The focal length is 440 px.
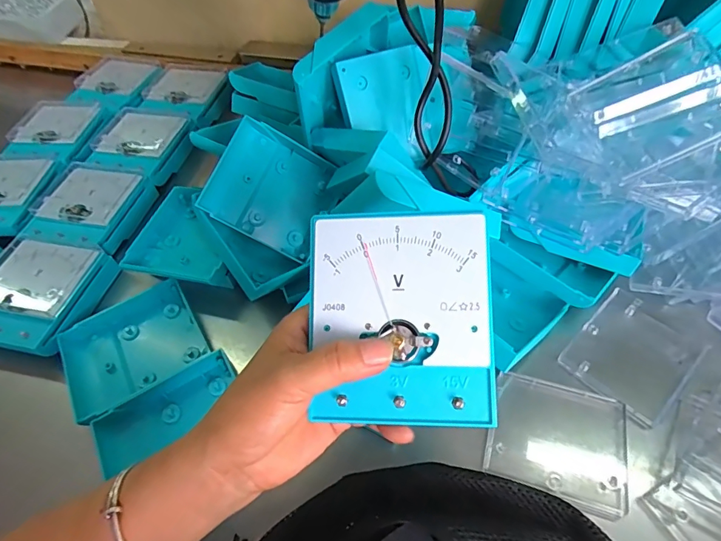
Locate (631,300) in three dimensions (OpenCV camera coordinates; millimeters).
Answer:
(251, 28, 402)

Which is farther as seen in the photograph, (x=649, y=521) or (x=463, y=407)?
(x=649, y=521)

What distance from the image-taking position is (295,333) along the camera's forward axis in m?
0.24

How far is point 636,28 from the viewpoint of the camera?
1.315 feet

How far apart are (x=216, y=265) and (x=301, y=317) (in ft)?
0.64

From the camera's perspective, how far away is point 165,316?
0.43 meters

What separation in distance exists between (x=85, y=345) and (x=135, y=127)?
0.990 ft

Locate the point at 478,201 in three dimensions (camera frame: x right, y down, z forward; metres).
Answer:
(0.107, -0.063, 0.394)

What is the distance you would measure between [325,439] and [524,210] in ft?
0.94

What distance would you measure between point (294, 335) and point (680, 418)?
31.4cm

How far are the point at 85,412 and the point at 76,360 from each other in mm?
70

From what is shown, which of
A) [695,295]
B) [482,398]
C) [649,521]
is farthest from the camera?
[695,295]

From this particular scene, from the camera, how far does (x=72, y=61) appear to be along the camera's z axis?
2.501 feet

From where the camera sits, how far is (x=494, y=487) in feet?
1.02

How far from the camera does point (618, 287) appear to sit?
40.5cm

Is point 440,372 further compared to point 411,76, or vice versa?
point 411,76

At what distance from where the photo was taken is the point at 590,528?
29.5 centimetres

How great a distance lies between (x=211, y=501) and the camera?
233 millimetres

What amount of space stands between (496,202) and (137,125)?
1.526 feet

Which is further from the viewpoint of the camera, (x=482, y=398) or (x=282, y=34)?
(x=282, y=34)

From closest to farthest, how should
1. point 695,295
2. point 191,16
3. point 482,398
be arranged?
point 482,398 < point 695,295 < point 191,16

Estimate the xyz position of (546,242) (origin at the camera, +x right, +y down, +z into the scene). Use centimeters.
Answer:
(17.6, -2.7, 41.2)

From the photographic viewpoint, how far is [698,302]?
1.298ft
